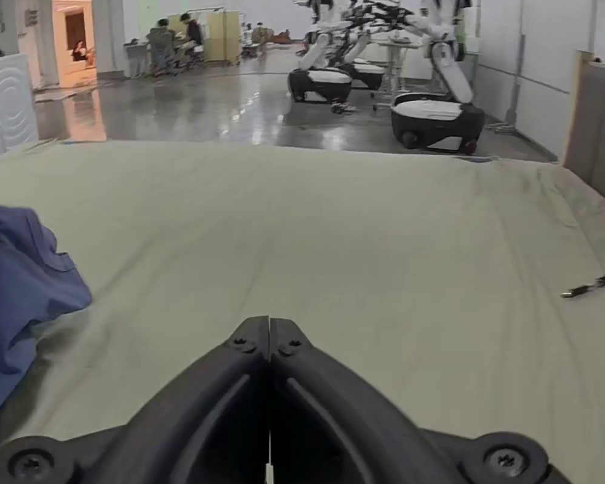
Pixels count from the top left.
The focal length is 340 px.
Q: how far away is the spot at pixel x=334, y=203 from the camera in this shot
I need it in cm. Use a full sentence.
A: Relative to the camera, the spot at pixel x=334, y=203 sits at a depth of 69.1 centimeters.
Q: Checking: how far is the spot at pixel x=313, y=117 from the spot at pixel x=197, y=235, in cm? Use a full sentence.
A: Measured in 3D, the distance from the spot at pixel x=313, y=117 to the spot at pixel x=197, y=235 is 294.3 centimeters.
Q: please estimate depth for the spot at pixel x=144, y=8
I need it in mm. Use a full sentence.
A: The distance between the lens and the spot at pixel x=144, y=8 is 5755 millimeters.
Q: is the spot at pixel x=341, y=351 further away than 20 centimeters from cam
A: Yes.
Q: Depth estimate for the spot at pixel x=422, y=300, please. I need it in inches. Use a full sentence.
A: In camera coordinates, the spot at pixel x=422, y=300 has a depth of 18.2 inches.
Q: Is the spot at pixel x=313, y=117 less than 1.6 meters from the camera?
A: No.
